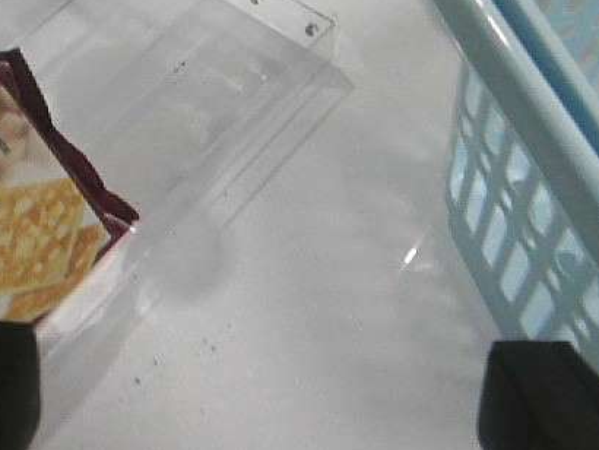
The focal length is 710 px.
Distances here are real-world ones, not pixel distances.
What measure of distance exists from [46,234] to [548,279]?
8.74 inches

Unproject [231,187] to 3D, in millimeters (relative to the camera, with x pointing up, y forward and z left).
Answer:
(22, 412, 39)

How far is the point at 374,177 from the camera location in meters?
0.42

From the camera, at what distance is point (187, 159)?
0.42m

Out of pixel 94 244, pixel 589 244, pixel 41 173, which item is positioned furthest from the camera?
pixel 94 244

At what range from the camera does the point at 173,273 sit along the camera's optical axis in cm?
38.5

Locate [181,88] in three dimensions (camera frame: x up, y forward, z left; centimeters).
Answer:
(8.6, 44.6, 7.4)

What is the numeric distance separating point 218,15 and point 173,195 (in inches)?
5.54

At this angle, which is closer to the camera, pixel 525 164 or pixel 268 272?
pixel 525 164

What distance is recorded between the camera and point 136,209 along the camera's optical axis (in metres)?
0.40

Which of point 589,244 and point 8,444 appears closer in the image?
point 8,444

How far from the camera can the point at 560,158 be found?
20.8 centimetres

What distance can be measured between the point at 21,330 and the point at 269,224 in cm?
30.1

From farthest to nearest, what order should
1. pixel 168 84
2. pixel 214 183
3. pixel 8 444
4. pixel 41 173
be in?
pixel 168 84, pixel 214 183, pixel 41 173, pixel 8 444

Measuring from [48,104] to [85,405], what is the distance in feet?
0.63

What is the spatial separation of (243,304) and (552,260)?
6.36 inches

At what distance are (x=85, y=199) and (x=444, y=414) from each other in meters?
0.20

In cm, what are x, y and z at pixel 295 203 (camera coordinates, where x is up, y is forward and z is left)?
(1.2, 40.7, 0.2)

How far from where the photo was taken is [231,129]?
1.417 ft

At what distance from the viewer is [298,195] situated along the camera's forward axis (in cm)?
41.0

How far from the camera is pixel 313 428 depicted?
34.7 cm

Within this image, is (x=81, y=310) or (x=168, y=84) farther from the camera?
(x=168, y=84)

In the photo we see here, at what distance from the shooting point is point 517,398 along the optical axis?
0.316 feet
